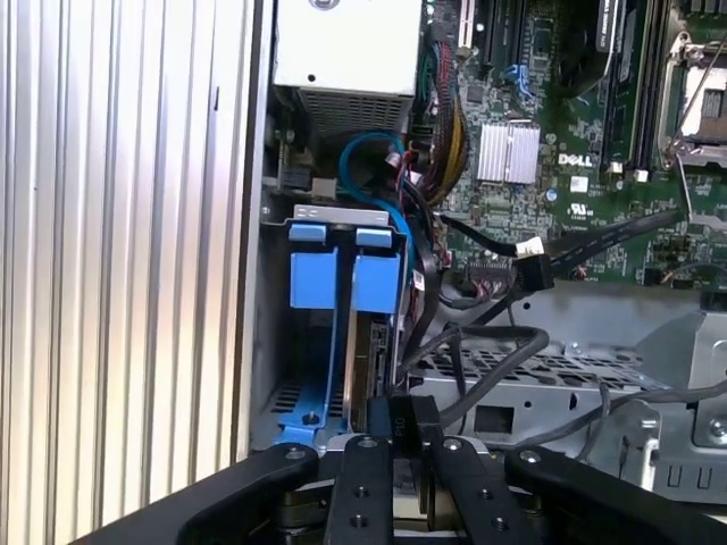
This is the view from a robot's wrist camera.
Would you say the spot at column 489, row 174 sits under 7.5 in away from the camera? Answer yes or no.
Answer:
No
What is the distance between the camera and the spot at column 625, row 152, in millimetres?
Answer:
314 mm
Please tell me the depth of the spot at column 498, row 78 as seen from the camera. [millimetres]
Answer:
334 mm
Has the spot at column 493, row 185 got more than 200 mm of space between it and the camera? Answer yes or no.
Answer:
Yes
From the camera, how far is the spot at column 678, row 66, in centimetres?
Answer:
33.4 cm
